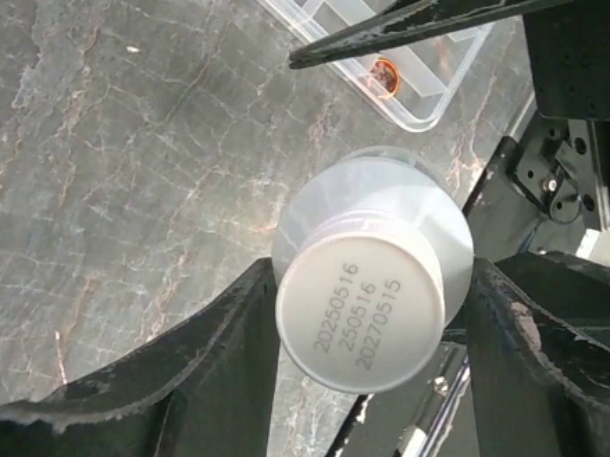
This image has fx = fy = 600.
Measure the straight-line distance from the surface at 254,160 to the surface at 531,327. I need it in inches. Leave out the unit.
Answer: 10.2
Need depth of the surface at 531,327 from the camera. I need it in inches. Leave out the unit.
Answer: 3.6
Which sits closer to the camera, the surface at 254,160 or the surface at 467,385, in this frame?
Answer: surface at 254,160
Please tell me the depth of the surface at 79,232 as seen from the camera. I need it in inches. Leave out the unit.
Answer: 11.9
